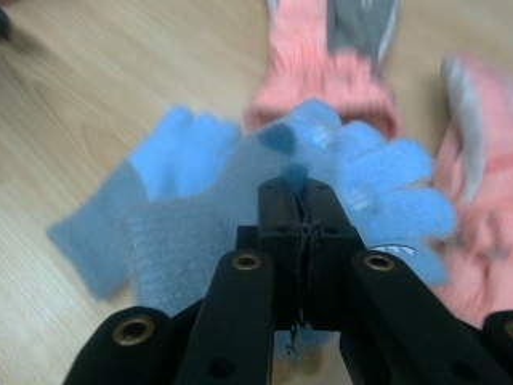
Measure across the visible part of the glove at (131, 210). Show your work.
Physical span: about 12.9 cm
Endpoints: (75, 267), (222, 122)
Span in pixels = sqrt((222 - 75)^2 + (267 - 122)^2) = 206 px
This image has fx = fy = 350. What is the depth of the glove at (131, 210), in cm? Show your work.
Distance from the camera = focal length * physical span / span in pixels = 350 * 12.9 / 206 = 21.9 cm
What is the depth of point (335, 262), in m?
0.075
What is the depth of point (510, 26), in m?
0.313
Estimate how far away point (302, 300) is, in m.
0.080
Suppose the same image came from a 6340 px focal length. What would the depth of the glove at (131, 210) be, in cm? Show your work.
Distance from the camera = focal length * physical span / span in pixels = 6340 * 12.9 / 206 = 397.0 cm
